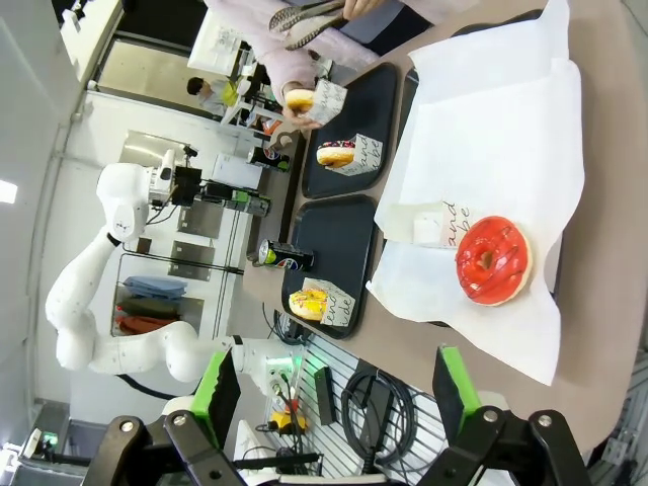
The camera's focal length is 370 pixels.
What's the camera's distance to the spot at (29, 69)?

202.6 centimeters

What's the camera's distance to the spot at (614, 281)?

27.0 centimeters

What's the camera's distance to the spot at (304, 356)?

95.7 centimeters

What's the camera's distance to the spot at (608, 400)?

25.0 centimeters

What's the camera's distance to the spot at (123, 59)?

326.7 centimeters

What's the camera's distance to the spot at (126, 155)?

337.1 centimeters

